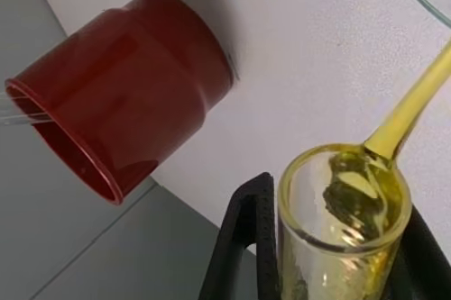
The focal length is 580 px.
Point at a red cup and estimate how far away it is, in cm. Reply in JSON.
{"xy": [127, 83], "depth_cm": 27.6}
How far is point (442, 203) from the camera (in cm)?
26.2
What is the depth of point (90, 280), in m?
0.655
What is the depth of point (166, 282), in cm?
77.2
